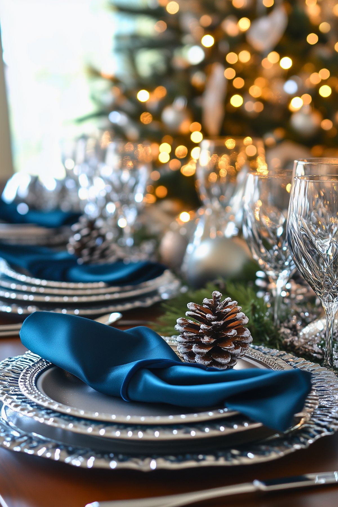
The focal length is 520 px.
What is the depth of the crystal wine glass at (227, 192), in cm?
87.0
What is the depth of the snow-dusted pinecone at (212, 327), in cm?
45.0
